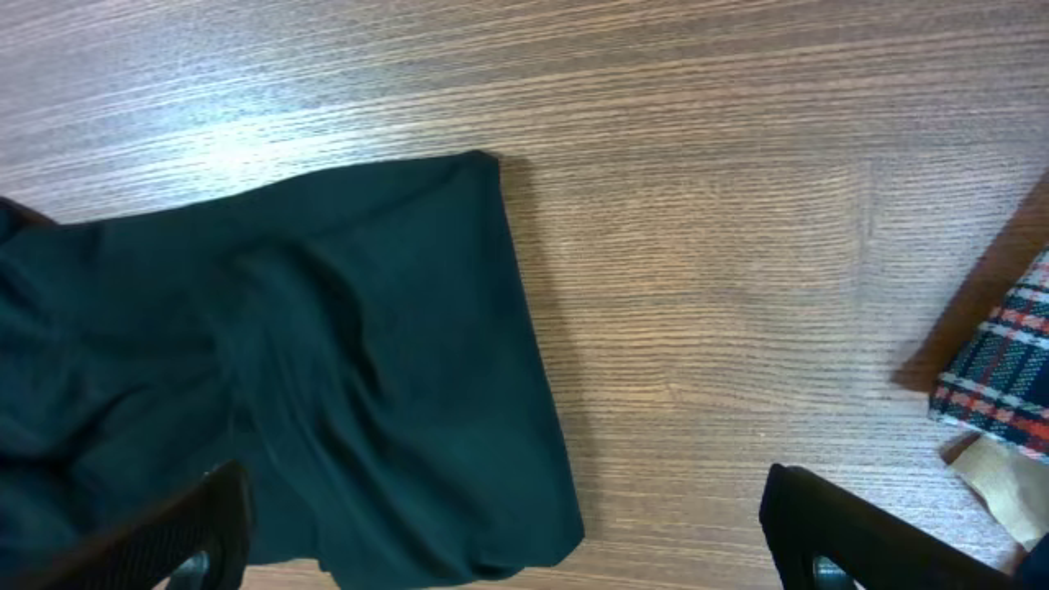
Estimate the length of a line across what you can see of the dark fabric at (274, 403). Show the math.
Real size ≈ 19.5 cm
Opposite edges: (250, 193), (292, 557)
Apparent size = √((292 − 250)² + (557 − 193)²) = 366 px
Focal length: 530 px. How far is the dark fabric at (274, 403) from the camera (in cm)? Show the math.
Depth = focal length × real size / apparent size = 530 × 19.5 / 366 = 28.2 cm
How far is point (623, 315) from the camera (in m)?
0.23
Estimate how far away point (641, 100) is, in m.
0.22
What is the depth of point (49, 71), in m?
0.27
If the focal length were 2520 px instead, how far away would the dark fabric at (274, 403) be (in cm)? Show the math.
Depth = focal length × real size / apparent size = 2520 × 19.5 / 366 = 134.3 cm
